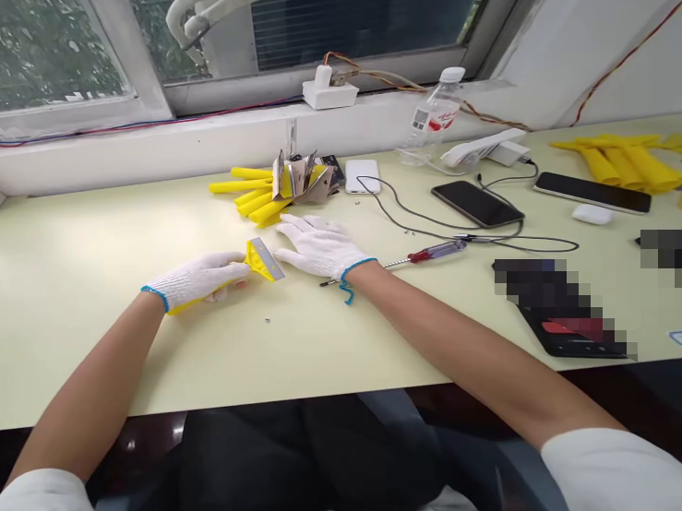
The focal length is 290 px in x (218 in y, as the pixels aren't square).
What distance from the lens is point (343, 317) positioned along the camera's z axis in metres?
0.434

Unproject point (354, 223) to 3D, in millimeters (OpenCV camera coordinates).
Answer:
(20, -77, 560)

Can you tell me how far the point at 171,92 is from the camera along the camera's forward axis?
1.687 feet

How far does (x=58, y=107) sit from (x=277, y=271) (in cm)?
63.9

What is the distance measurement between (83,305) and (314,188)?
54.2cm

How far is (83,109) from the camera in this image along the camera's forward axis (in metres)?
0.459

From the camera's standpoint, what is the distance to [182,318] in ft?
1.274

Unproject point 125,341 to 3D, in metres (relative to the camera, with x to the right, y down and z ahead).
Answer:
(-0.239, 0.132, 0.289)

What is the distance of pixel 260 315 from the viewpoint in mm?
413

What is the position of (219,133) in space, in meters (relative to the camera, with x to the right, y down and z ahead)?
(-0.243, -0.335, 0.542)

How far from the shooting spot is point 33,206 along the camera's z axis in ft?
1.679

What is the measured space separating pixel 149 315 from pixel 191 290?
6.1 centimetres

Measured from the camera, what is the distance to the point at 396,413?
2.026 feet

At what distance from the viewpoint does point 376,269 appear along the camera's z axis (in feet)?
1.416

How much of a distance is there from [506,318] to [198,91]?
2.485 ft

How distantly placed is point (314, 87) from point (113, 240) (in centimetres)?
61.5

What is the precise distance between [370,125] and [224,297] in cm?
57.9

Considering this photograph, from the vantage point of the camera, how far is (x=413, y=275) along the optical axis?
19.40 inches
